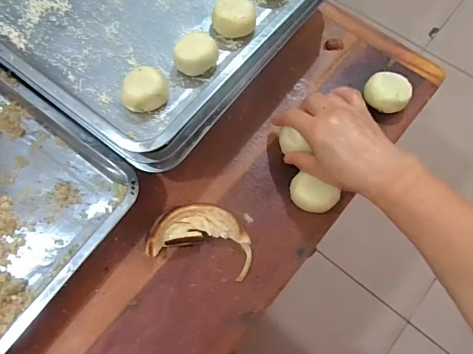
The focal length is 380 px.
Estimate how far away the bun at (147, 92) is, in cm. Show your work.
Endpoints: (120, 89), (169, 89)
True span ≈ 5.5 cm
Span in pixels = 169 - 120 = 49 px
Distance from the camera = focal length × true span / span in pixels = 380 × 5.5 / 49 = 42.7 cm
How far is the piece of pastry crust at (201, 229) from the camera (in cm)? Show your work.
Endpoints: (151, 229), (252, 258)
True span ≈ 12.3 cm
Span in pixels = √((252 - 151)² + (258 - 229)²) = 105 px
Distance from the camera = focal length × true span / span in pixels = 380 × 12.3 / 105 = 44.5 cm
